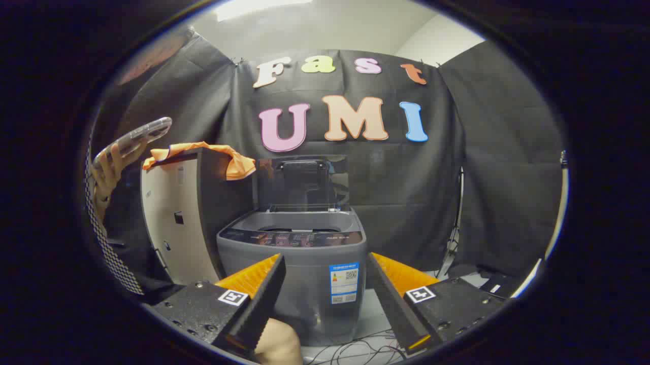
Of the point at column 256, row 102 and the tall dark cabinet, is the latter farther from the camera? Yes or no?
no

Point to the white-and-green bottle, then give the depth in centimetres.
I can't spot any white-and-green bottle.

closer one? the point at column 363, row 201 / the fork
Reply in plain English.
I can't spot any fork.

